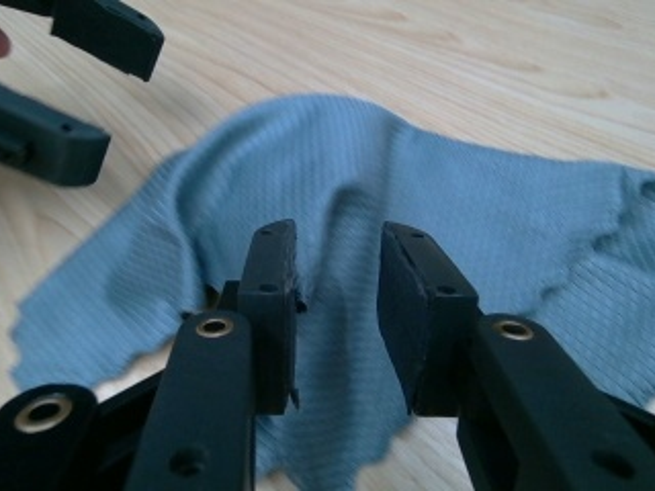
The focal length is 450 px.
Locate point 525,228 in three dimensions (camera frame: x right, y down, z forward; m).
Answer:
(0.072, -0.006, 0.168)

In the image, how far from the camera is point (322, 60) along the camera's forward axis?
0.802 ft

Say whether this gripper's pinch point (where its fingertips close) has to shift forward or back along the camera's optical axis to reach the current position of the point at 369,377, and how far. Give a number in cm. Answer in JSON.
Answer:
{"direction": "forward", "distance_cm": 2.2}

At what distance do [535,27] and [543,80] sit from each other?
4.8cm

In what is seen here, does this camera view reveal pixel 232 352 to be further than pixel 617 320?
No

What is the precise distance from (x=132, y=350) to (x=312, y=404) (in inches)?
2.59

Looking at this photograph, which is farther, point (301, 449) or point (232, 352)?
point (301, 449)

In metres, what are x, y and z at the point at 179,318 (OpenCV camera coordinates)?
(-0.052, 0.026, 0.154)

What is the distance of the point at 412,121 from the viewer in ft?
0.684

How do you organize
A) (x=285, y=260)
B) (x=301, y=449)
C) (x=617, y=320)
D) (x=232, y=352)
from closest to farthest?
(x=232, y=352) < (x=285, y=260) < (x=301, y=449) < (x=617, y=320)

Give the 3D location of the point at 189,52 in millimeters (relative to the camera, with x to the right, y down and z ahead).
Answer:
(-83, -115, 260)

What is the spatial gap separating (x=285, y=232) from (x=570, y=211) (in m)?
0.125

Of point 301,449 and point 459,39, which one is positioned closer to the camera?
point 301,449

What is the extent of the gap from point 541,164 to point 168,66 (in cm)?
20.4

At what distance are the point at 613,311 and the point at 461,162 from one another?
0.078 metres

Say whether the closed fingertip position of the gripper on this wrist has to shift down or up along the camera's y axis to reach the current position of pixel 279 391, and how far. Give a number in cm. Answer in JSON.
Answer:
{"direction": "down", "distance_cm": 1.9}

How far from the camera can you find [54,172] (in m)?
0.137

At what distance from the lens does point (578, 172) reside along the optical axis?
0.588 ft

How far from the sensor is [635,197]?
16.9 centimetres

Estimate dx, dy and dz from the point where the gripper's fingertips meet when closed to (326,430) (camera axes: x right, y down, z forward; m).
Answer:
(-0.003, 0.046, 0.014)

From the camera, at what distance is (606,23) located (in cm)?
24.4

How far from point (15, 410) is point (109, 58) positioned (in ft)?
0.539

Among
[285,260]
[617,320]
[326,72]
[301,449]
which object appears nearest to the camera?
[285,260]

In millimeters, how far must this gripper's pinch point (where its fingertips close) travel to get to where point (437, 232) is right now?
69

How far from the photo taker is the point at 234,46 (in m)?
0.260

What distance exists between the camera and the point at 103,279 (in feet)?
0.544

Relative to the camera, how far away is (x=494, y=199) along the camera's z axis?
0.581ft
